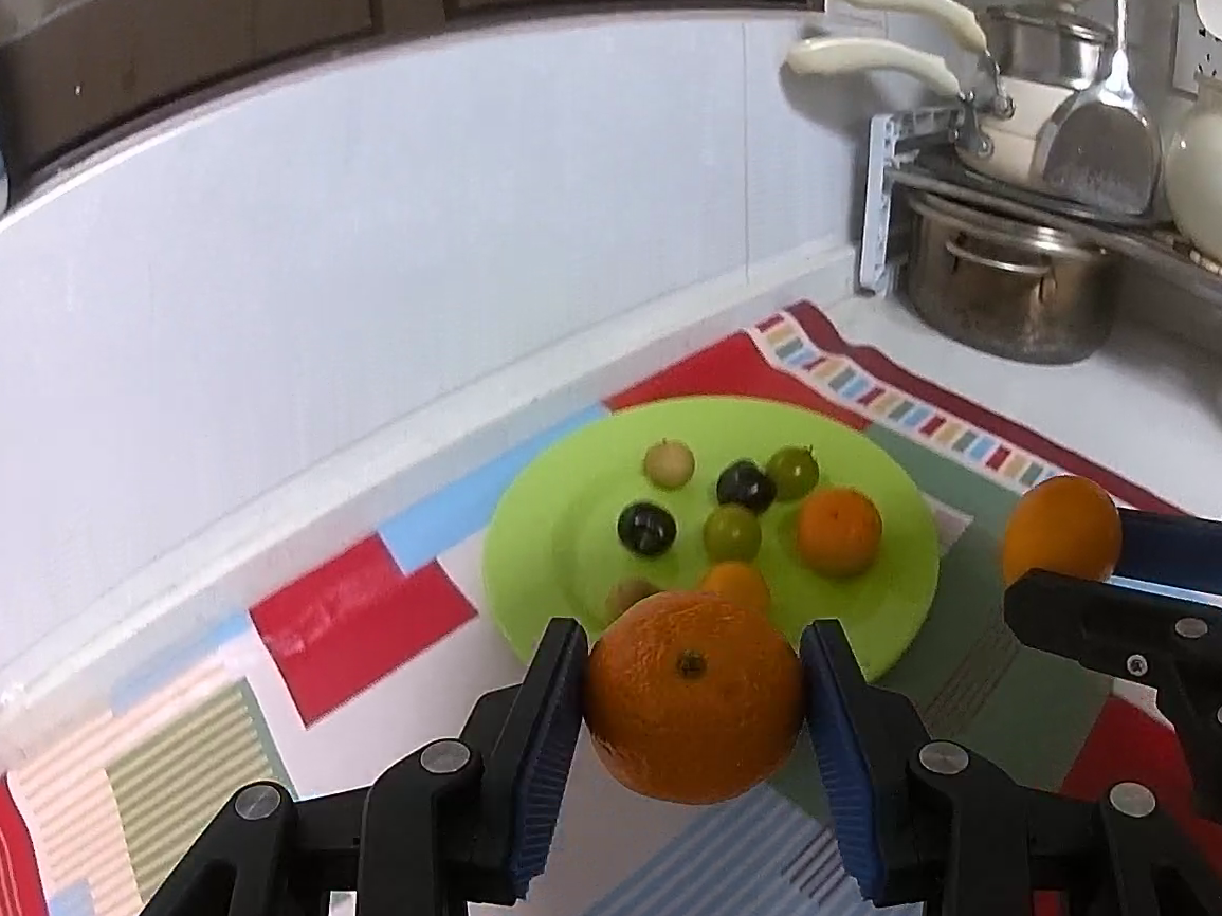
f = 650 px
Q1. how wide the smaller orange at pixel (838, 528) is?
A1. 3.9 cm

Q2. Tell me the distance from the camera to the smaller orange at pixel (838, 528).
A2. 28.4 cm

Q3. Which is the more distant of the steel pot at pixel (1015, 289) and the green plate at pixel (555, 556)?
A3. The steel pot

